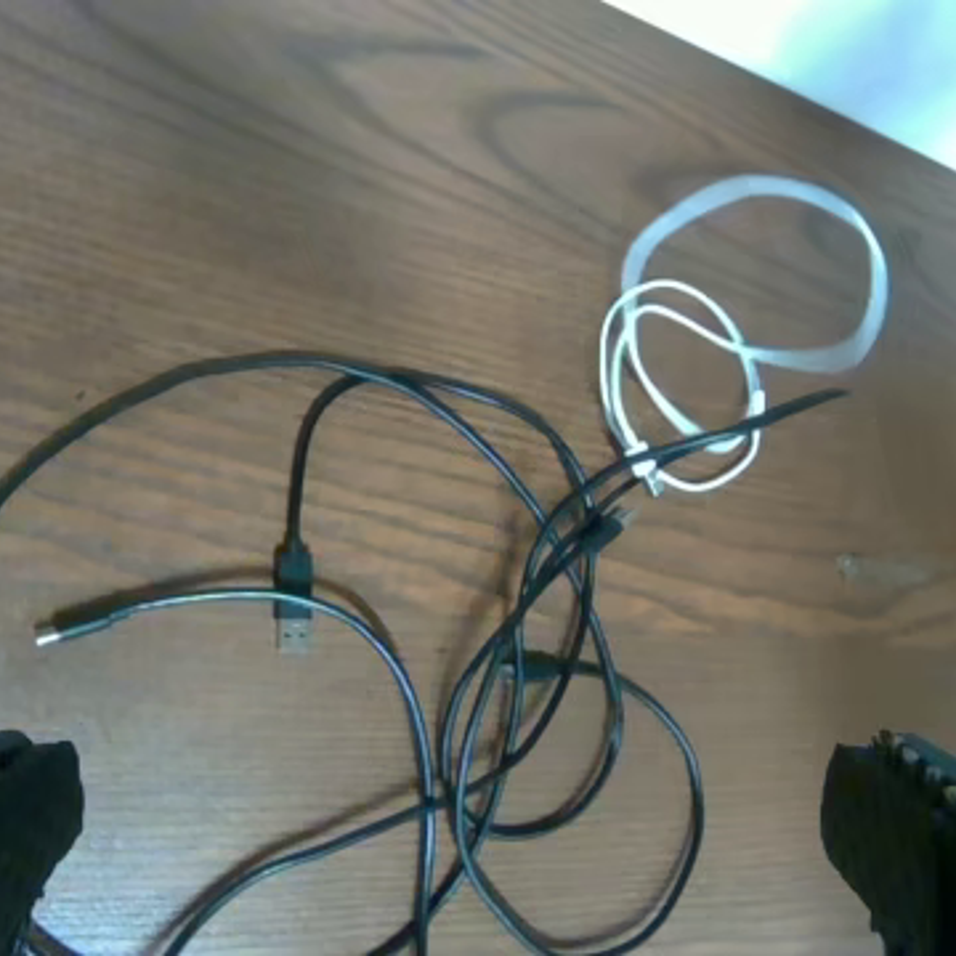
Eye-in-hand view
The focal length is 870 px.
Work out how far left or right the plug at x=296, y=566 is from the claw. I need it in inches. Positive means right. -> -2.6
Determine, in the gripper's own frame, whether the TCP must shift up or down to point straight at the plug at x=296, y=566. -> down
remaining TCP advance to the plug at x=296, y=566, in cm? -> 23.0
